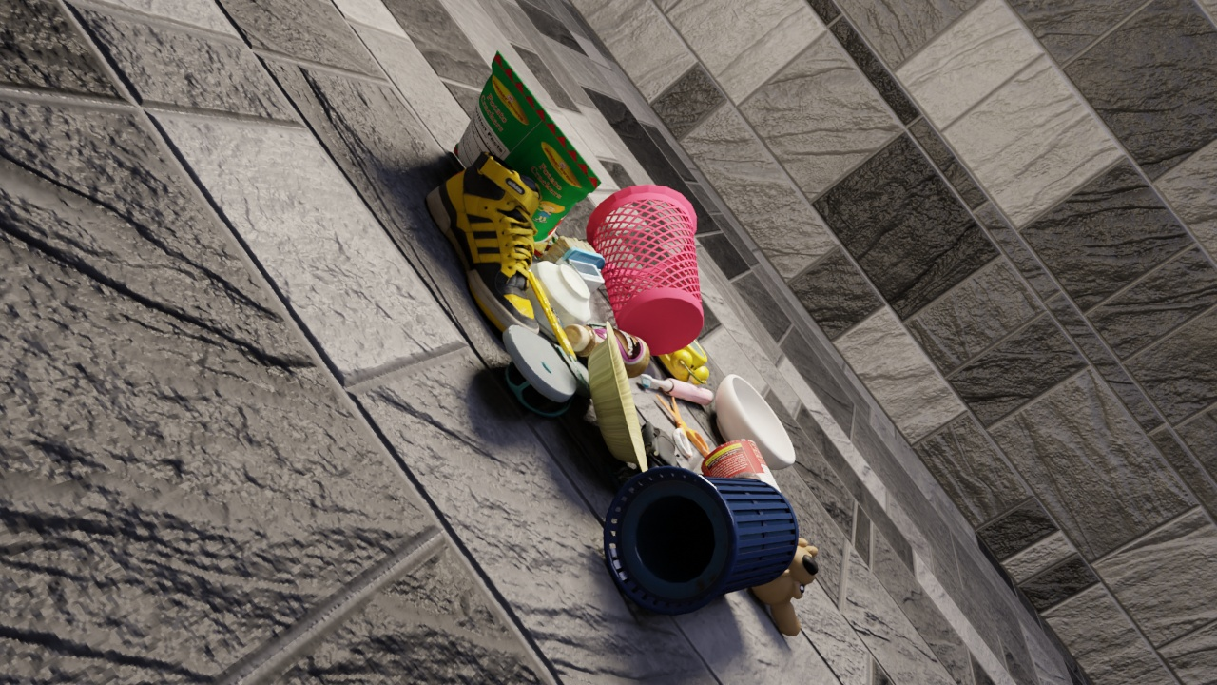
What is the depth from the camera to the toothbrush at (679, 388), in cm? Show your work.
Edges: (636, 378), (713, 399)
Actual span across the view ≈ 12.2 cm
Span in pixels = √((713 − 636)² + (399 − 378)²) = 80 px
Focal length ≈ 870 px
Distance from the camera = focal length × actual span ÷ span in pixels = 870 × 12.2 ÷ 80 = 132.7 cm
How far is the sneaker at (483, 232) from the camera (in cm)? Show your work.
Edges: (457, 172), (538, 329)
Actual span across the view ≈ 20.7 cm
Span in pixels = √((538 − 457)² + (329 − 172)²) = 177 px
Distance from the camera = focal length × actual span ÷ span in pixels = 870 × 20.7 ÷ 177 = 101.7 cm
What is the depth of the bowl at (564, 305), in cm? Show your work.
Edges: (553, 262), (553, 341)
Actual span across the view ≈ 10.2 cm
Span in pixels = 341 − 262 = 79 px
Distance from the camera = focal length × actual span ÷ span in pixels = 870 × 10.2 ÷ 79 = 112.3 cm
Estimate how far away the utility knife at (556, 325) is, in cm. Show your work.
Edges: (527, 278), (588, 392)
Actual span across the view ≈ 15.2 cm
Span in pixels = √((588 − 527)² + (392 − 278)²) = 129 px
Distance from the camera = focal length × actual span ÷ span in pixels = 870 × 15.2 ÷ 129 = 102.5 cm
